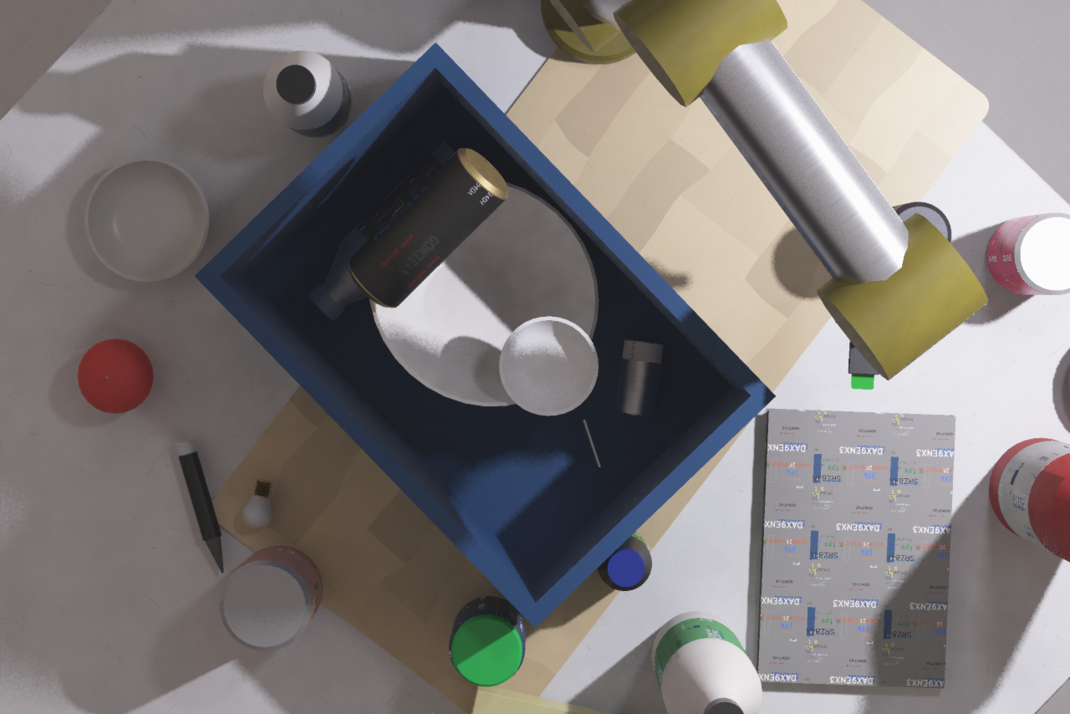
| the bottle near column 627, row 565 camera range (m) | 1.85 |
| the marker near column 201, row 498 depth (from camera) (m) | 1.94 |
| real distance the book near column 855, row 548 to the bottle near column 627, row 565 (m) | 0.22 |
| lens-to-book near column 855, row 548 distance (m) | 1.94 |
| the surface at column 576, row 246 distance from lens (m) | 1.89 |
